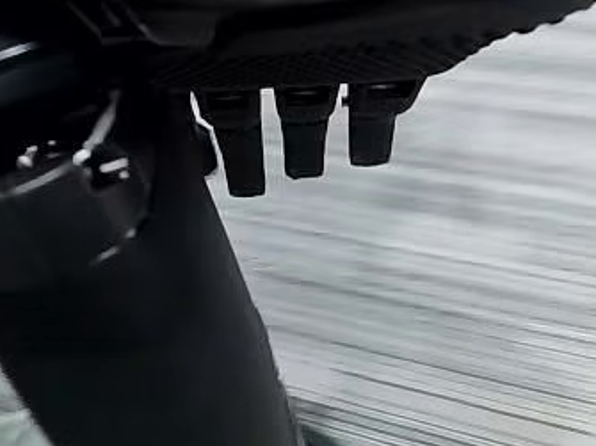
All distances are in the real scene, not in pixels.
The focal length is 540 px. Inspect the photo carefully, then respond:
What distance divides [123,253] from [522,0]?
0.048 m

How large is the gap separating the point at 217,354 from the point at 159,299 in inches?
0.53

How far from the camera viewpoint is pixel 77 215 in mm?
53

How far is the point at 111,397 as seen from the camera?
67 millimetres

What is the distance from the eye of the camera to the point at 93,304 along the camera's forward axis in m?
0.058

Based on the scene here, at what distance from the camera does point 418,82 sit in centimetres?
10.3

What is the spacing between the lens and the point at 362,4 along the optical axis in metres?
0.052

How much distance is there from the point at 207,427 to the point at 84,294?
0.096 ft

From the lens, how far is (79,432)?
70 mm

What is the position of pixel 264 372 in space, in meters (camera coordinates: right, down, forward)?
(-0.005, 0.022, 0.082)

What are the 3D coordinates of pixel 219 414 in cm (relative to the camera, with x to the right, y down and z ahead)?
(-1.1, 2.7, 7.5)

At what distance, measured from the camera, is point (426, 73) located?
7.5cm

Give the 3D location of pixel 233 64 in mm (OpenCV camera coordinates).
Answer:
(-7, -18, 61)

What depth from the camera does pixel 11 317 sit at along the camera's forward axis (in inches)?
2.27

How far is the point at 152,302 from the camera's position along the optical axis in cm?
6.2

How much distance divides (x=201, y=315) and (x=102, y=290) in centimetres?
1.4
